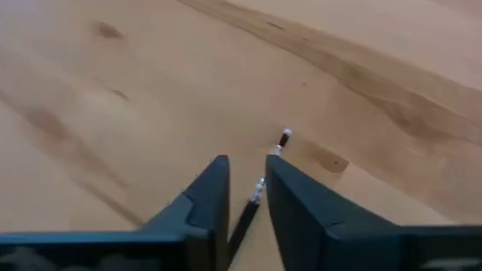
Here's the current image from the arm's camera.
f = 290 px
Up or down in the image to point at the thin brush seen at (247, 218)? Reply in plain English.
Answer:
That's a move down.
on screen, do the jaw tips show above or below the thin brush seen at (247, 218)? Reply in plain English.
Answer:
The jaw tips appear above the thin brush seen at (247, 218) in the image.
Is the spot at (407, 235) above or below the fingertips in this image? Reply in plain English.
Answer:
In the image, the spot at (407, 235) is below the fingertips.
